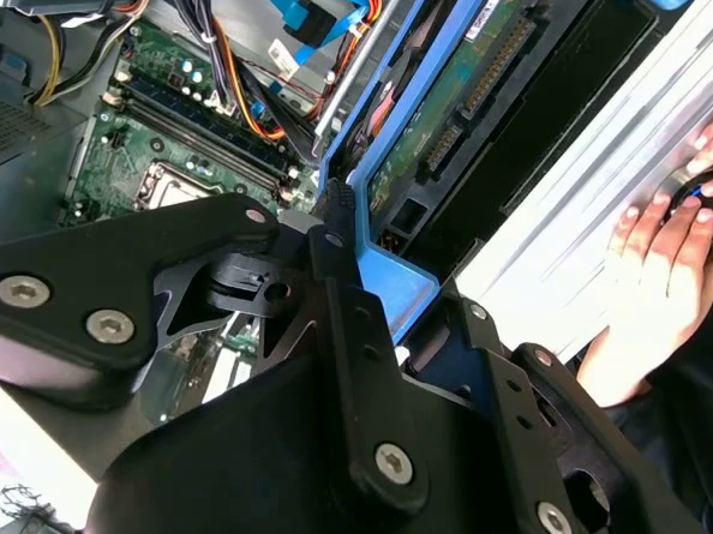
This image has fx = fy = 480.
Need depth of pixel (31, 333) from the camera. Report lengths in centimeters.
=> 6 cm.
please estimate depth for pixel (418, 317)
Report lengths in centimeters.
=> 14 cm.
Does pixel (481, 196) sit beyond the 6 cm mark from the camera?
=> Yes.
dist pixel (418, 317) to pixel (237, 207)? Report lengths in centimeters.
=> 6 cm.
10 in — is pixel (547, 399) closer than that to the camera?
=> Yes.
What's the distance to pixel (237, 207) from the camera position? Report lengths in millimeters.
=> 111 mm.
